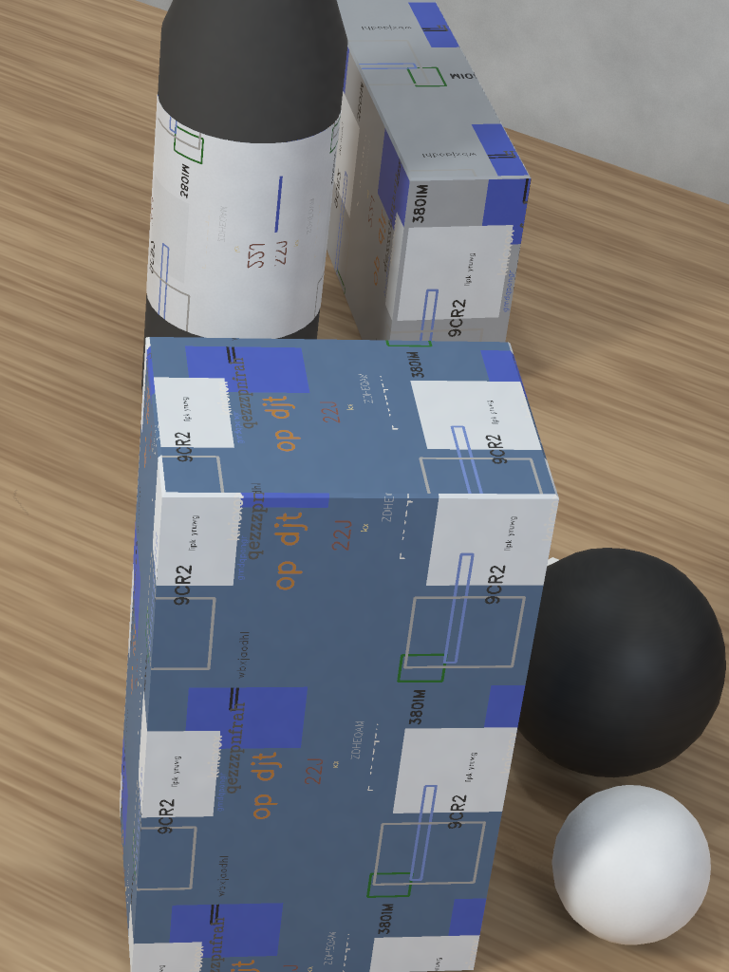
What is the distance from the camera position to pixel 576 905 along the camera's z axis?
0.659m

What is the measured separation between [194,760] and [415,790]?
2.25 inches

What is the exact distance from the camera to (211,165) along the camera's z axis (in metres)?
0.789

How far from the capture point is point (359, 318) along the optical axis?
910 mm

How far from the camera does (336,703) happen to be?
598 millimetres

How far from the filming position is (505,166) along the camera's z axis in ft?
2.765

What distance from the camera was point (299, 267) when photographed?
81.8 centimetres

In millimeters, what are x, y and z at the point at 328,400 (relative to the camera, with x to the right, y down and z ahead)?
(-9, -21, 591)

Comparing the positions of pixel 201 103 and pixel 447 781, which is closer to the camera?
pixel 447 781

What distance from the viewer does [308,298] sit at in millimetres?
832

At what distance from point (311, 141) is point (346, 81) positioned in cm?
12.6

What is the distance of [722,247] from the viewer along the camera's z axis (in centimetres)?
99.1

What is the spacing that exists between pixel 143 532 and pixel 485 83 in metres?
0.896

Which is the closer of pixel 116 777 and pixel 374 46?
pixel 116 777

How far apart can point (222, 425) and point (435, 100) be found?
0.329m

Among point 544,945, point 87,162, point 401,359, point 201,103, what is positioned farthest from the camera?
point 87,162

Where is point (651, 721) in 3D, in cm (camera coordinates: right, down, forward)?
(8.0, 6.6, 69.2)
